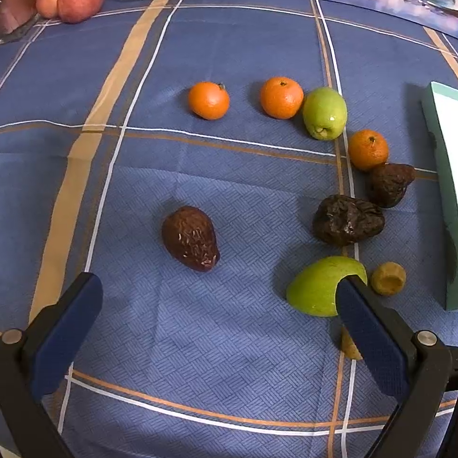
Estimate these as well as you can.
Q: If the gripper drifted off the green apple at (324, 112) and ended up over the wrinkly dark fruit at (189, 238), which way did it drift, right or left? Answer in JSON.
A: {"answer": "left"}
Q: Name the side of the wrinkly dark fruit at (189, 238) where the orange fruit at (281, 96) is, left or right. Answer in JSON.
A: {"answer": "right"}
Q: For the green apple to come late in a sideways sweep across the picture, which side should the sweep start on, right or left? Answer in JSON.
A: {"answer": "left"}
